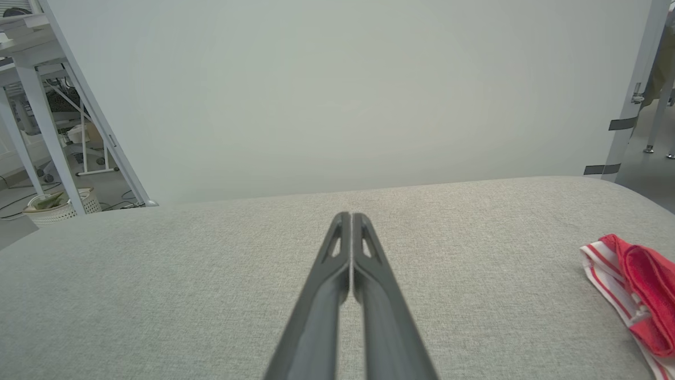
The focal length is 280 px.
Point column 97, row 122 from the basket at pixel column 56, row 204, distance? Reply in plain English.
Straight line: 41.8 in.
For this image, determine the depth of the basket at pixel column 56, row 204. Reply in plain English.
Close to 55.2 in.
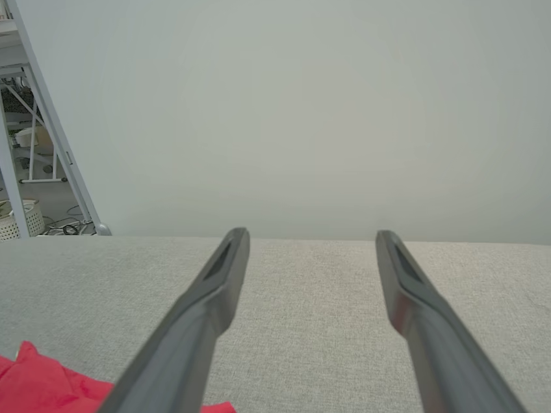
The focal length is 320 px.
Point column 368, row 284 from the garment at pixel column 17, row 398, distance? Reply in plain English.
Straight line: 13.6 in.
For this image, determine the depth of point column 176, row 243. Reply in plain English.
Close to 21.2 in.
